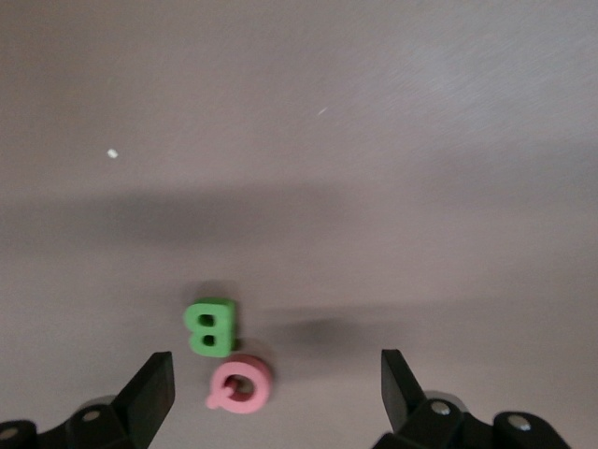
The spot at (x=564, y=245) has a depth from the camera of 6.9 inches.
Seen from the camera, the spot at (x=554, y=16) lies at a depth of 6.2 inches.
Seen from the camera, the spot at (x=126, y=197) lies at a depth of 7.5 inches.
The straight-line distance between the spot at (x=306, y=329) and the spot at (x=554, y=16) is 7.4 inches.
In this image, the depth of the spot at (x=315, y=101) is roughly 6.8 inches.
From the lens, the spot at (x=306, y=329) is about 7.7 inches away.
